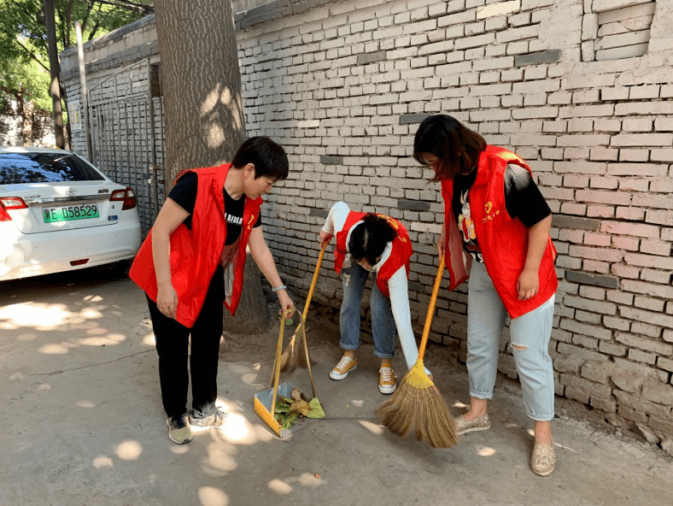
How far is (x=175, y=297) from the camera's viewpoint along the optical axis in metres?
2.59

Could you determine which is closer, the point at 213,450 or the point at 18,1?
the point at 213,450

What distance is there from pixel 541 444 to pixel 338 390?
4.52ft

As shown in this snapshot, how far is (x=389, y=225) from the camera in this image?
3.26 m

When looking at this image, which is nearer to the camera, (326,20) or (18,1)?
(326,20)

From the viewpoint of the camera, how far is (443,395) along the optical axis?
3506 millimetres

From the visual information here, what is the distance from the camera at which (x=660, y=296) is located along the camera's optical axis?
2830 millimetres

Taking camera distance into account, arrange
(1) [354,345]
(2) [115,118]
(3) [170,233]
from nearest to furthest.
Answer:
(3) [170,233], (1) [354,345], (2) [115,118]

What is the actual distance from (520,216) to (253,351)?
8.33 ft

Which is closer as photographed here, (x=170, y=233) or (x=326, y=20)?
(x=170, y=233)

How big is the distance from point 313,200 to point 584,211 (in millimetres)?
2551

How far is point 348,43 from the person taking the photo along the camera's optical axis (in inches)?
172

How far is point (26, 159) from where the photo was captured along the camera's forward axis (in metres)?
5.48

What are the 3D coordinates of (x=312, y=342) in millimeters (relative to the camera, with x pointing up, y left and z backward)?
(-774, 211, -4387)

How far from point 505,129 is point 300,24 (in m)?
2.38

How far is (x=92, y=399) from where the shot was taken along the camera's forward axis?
3.35 m

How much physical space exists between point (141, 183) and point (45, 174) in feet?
7.25

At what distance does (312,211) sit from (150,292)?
8.04ft

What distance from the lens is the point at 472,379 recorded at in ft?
9.89

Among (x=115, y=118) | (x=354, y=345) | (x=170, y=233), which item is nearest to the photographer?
(x=170, y=233)

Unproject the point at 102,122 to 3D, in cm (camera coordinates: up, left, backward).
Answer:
(216, 388, -840)

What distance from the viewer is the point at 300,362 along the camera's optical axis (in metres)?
3.94

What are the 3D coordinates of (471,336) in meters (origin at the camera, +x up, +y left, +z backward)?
(-0.49, -0.79, -2.95)
